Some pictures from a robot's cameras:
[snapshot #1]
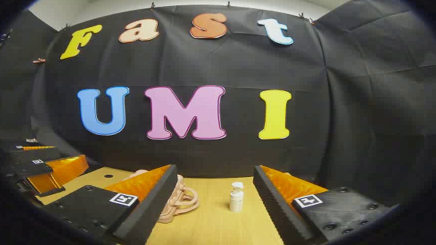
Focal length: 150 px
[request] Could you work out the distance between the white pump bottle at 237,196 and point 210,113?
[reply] 40.5 centimetres
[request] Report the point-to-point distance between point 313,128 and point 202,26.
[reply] 85.8 centimetres
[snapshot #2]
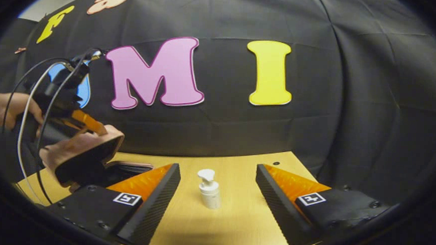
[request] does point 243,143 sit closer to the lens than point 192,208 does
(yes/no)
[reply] No
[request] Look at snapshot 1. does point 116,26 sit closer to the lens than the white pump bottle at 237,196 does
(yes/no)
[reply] No
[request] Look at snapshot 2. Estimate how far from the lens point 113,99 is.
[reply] 50.3 centimetres
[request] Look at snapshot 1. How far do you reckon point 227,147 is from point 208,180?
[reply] 21.2 centimetres
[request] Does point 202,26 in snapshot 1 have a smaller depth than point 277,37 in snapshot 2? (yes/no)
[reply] No
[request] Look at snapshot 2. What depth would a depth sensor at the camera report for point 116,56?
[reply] 42.4 centimetres
